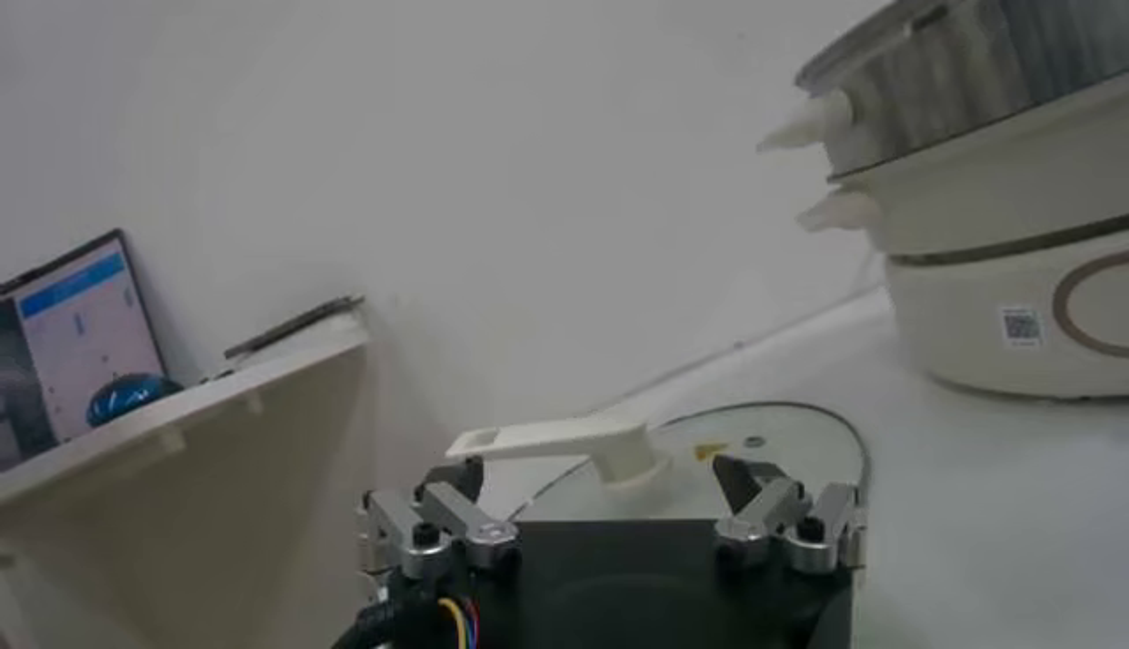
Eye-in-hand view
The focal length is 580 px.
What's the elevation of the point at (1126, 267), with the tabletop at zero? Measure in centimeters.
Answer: Approximately 7.6cm.
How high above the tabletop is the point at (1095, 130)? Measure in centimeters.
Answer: Approximately 13.5cm.
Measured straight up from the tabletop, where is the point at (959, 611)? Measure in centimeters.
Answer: Approximately 0.0cm.
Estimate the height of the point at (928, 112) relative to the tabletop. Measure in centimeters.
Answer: Approximately 16.9cm.
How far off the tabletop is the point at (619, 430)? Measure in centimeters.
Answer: Approximately 6.2cm.
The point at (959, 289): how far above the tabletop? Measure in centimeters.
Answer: Approximately 7.6cm.
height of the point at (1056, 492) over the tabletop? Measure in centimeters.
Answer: Approximately 0.0cm.
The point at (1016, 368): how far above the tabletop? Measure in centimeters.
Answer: Approximately 3.1cm.
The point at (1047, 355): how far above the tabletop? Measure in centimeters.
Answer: Approximately 3.9cm.
